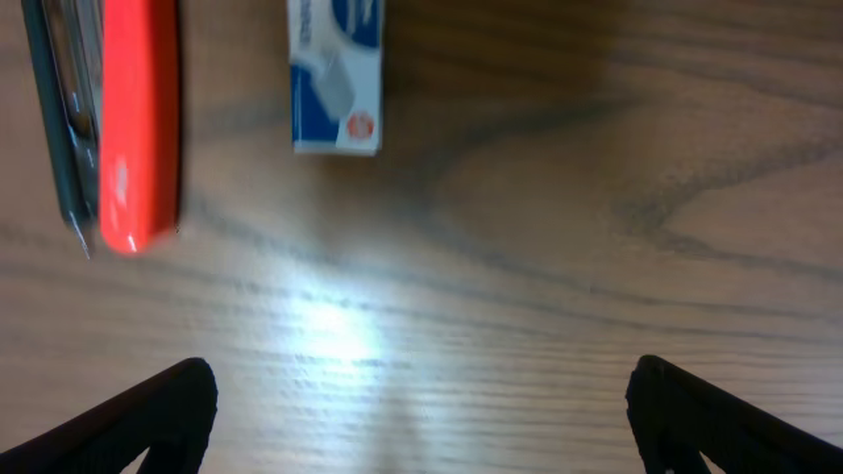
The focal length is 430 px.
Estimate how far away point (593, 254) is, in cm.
17.1
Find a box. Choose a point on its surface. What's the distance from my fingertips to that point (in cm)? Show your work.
Where the fingertips would meet: pixel (416, 392), depth ≈ 9.5 cm
Box: pixel (335, 25), depth ≈ 13.8 cm
Forward = object depth - fingertip depth = 13.8 - 9.5 = 4.3 cm
Right of the fingertips ≈ -2.6 cm
Down from the fingertips ≈ -10.3 cm
Straight-line distance = √(forward² + right² + down²) = √(4.3² + (-2.6)² + (-10.3)²) = 11.5 cm
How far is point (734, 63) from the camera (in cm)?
15.9
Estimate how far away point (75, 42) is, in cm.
13.8
